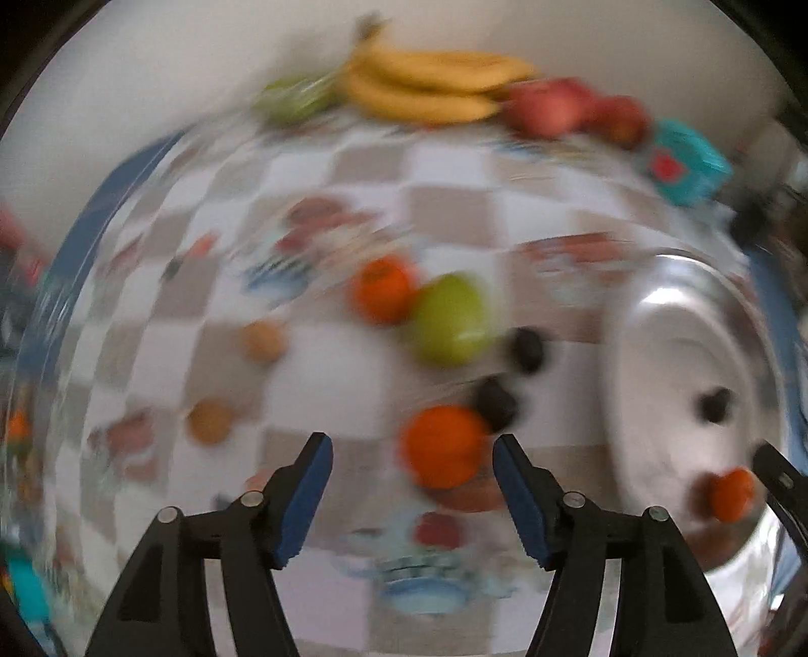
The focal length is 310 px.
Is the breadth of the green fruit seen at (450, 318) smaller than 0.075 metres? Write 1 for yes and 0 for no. 1
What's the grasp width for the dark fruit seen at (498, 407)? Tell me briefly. It's about 0.017 metres across.
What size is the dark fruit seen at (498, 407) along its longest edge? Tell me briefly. My estimate is 0.024 metres.
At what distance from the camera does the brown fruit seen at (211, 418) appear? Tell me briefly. Depth: 0.137 metres.
